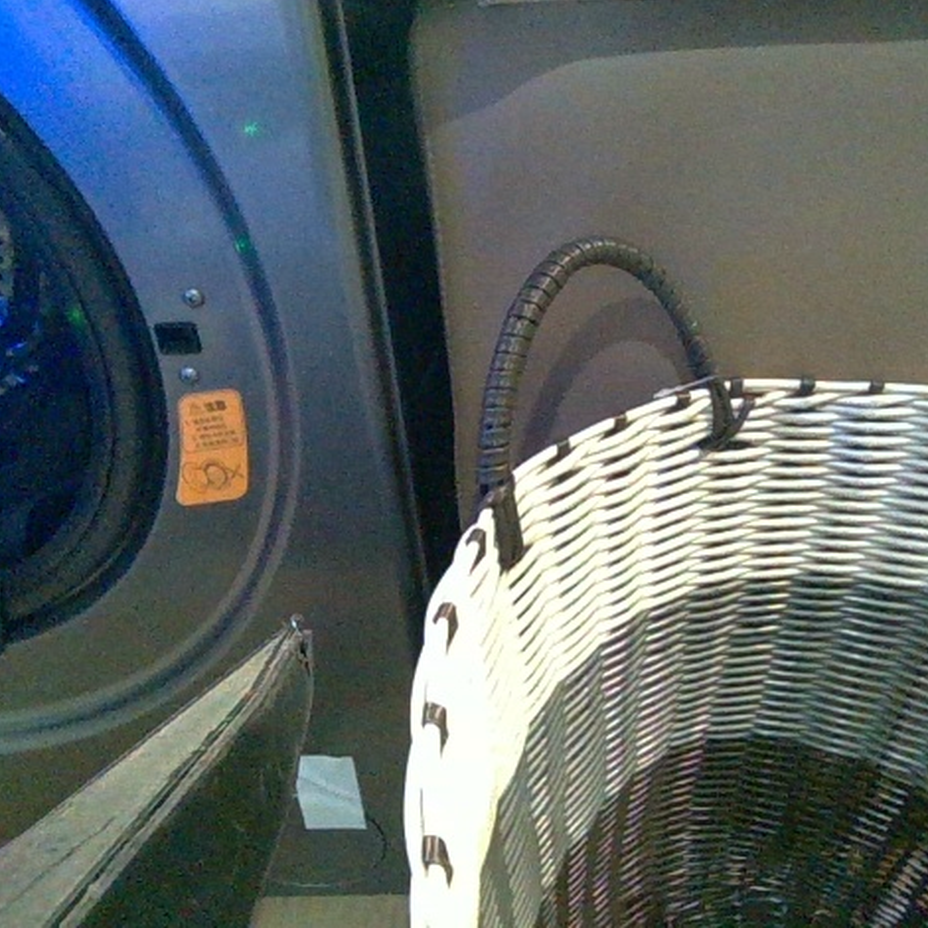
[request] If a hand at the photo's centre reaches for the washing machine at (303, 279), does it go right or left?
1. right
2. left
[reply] 2.
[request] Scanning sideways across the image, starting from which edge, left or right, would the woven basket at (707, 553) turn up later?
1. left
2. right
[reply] 1.
